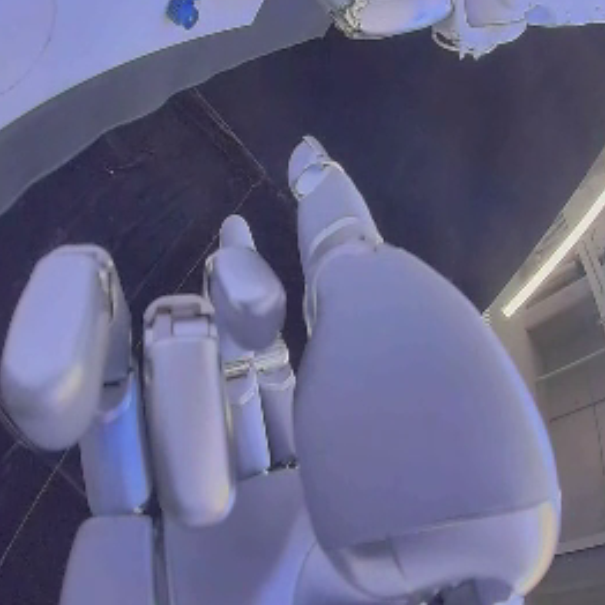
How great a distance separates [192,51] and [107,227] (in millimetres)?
531

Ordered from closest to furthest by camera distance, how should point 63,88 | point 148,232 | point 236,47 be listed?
point 63,88, point 236,47, point 148,232

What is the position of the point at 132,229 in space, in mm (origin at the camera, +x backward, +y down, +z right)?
(-704, -138, -420)

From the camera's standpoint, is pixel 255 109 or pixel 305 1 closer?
pixel 305 1

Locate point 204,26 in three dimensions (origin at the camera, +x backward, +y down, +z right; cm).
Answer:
(-25.9, -22.0, -10.3)

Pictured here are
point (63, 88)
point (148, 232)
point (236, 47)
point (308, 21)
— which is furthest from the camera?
point (148, 232)

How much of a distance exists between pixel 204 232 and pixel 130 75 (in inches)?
23.47

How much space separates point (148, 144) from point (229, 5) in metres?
0.610

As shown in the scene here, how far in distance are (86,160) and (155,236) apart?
247 mm

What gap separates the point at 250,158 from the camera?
935 millimetres

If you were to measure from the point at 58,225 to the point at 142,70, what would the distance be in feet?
1.866

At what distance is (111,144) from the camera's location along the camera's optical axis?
2.294 feet

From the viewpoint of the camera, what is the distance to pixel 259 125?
2.878 ft

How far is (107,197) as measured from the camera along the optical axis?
680 mm

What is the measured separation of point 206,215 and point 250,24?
20.84 inches

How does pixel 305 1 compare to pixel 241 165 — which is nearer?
pixel 305 1

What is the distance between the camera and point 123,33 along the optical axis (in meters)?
0.177

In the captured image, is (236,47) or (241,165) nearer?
(236,47)

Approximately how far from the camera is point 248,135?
90.1 cm

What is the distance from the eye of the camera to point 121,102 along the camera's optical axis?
236 mm

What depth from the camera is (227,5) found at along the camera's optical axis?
264mm

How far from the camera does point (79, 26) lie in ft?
0.455

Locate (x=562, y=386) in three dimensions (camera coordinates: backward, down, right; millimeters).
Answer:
(-2014, 597, 2134)
